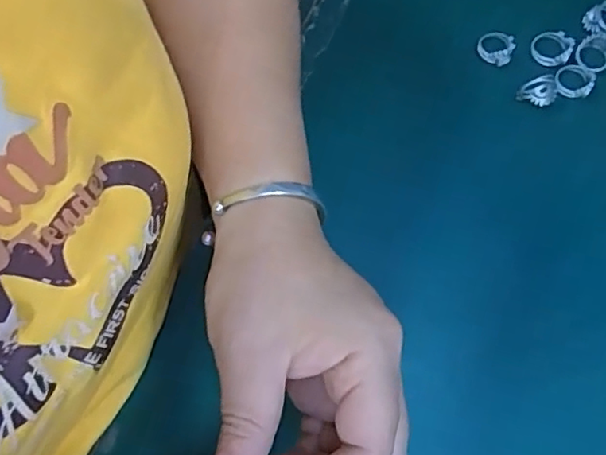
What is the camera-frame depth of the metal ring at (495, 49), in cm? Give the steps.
Edges: (475, 47), (515, 47)
True size across the line of sight ~ 2.4 cm
Size in pixels = 515 - 475 = 40 px
Focal length ~ 570 px
Depth = focal length * true size / size in pixels = 570 * 2.4 / 40 = 34.2 cm
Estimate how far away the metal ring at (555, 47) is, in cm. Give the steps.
Edges: (529, 49), (573, 49)
True size across the line of sight ~ 2.7 cm
Size in pixels = 573 - 529 = 44 px
Depth = focal length * true size / size in pixels = 570 * 2.7 / 44 = 35.0 cm
